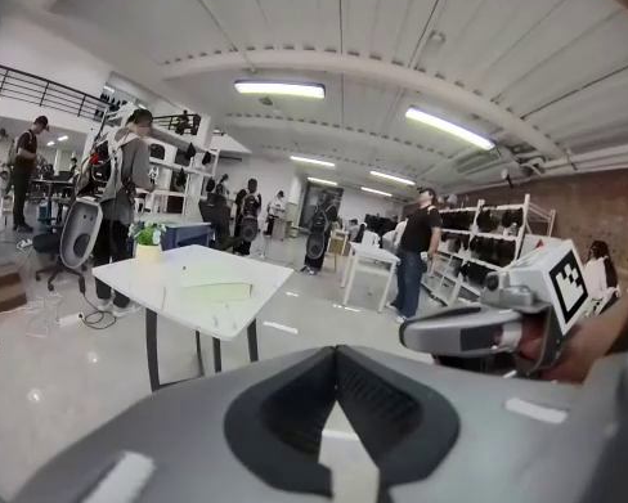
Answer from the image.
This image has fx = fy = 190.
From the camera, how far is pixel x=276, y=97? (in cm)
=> 272.4 cm
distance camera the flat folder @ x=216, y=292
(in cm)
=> 61.1 cm
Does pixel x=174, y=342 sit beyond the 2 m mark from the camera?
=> no
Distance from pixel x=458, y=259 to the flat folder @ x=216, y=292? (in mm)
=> 3687 mm
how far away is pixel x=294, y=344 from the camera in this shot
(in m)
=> 1.589 m
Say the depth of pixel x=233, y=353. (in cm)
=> 130.6 cm
